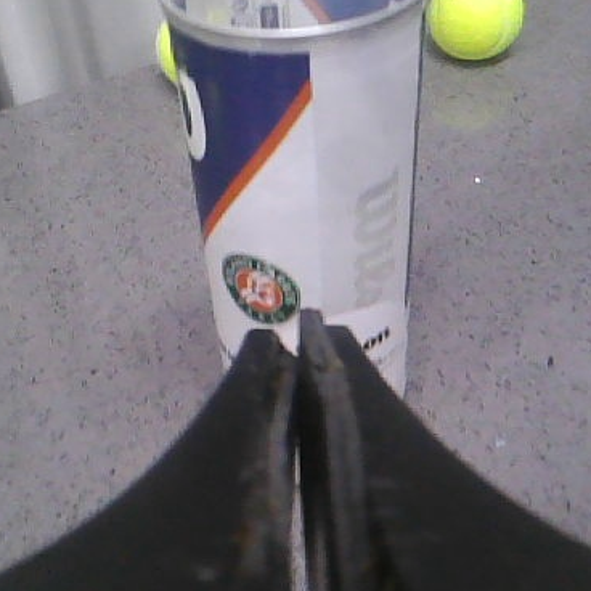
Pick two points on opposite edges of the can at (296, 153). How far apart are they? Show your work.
Physical size ≈ 6.8 cm
Edge pixels: (188, 147), (415, 161)
Size in the image = sqrt((415 - 188)^2 + (161 - 147)^2) = 227 px
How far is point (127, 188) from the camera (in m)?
0.488
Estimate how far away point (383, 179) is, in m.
0.228
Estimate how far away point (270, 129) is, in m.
0.206
